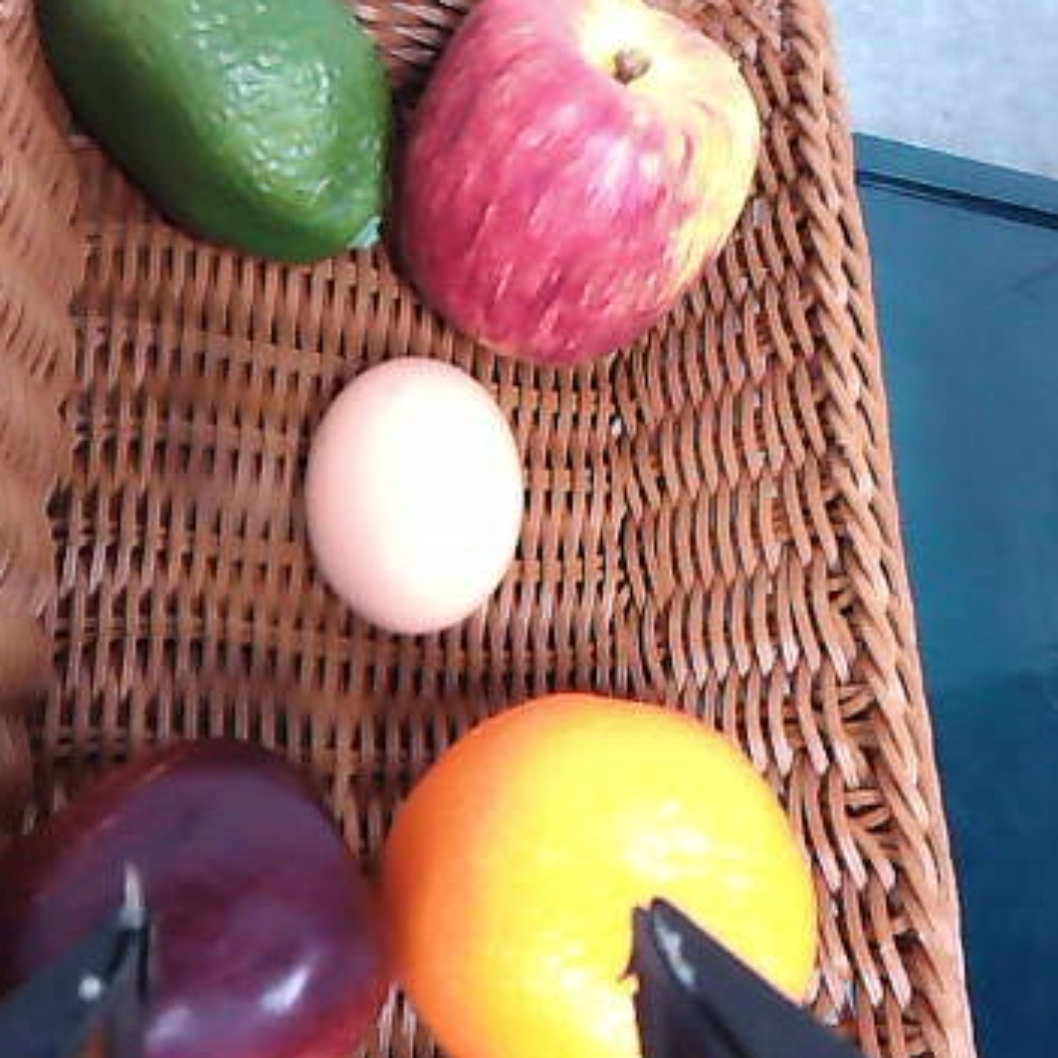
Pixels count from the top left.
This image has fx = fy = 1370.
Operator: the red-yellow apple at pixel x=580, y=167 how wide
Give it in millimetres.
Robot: 67 mm
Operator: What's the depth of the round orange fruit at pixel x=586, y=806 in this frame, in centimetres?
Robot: 23.2 cm
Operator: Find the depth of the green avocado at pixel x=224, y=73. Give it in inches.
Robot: 10.3 in
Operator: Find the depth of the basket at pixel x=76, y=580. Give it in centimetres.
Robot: 27.3 cm
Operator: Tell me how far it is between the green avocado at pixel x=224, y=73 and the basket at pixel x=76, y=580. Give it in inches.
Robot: 4.0 in
